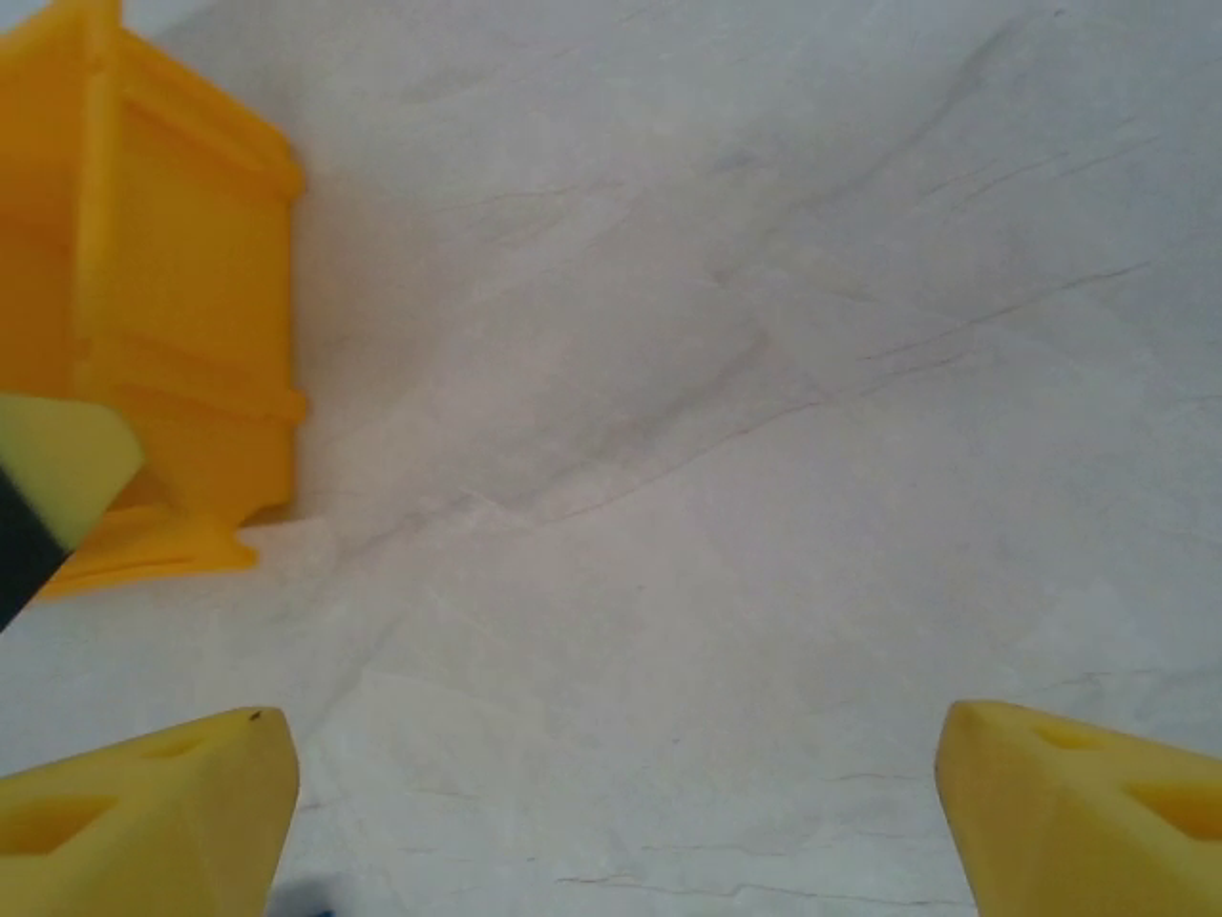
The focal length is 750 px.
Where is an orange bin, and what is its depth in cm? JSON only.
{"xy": [146, 190], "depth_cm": 22.4}
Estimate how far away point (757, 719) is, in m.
0.186
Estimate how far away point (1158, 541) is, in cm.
15.6
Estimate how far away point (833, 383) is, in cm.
19.0
